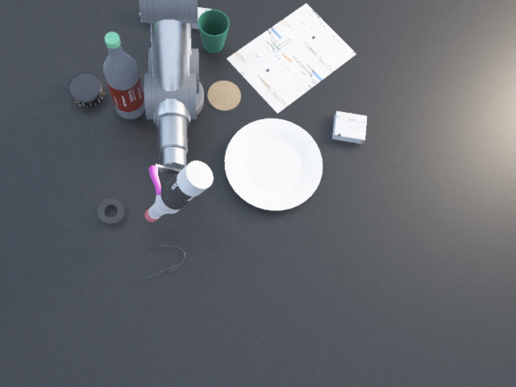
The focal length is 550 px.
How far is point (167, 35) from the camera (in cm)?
113.2
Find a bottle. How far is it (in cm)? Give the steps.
Position in the image: (122, 79)
Opposite edges: (107, 80), (137, 70)
Apparent span = √((137 − 107)² + (80 − 70)²) = 32 px
Actual span ≈ 7.0 cm
Depth = focal length × actual span ÷ apparent span = 550 × 7.0 ÷ 32 = 120.3 cm
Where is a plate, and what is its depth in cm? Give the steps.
Position in the image: (273, 164)
Opposite edges: (225, 164), (322, 164)
Apparent span = 322 − 225 = 97 px
Actual span ≈ 24.5 cm
Depth = focal length × actual span ÷ apparent span = 550 × 24.5 ÷ 97 = 138.9 cm
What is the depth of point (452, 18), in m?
1.598
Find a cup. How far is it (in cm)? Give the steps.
Position in the image: (213, 27)
Opposite edges: (214, 10), (214, 52)
Apparent span = 52 − 10 = 42 px
Actual span ≈ 10.9 cm
Depth = focal length × actual span ÷ apparent span = 550 × 10.9 ÷ 42 = 142.7 cm
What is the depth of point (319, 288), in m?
1.311
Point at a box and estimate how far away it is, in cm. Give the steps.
Position in the image: (349, 127)
Opposite edges: (333, 125), (365, 130)
Apparent span = √((365 − 333)² + (130 − 125)²) = 32 px
Actual span ≈ 8.5 cm
Depth = focal length × actual span ÷ apparent span = 550 × 8.5 ÷ 32 = 146.1 cm
